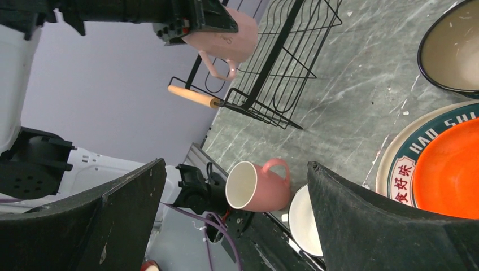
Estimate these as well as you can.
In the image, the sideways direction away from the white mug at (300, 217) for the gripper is left.
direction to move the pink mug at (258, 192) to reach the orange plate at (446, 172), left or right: right
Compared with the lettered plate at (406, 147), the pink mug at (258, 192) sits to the left in the photo.
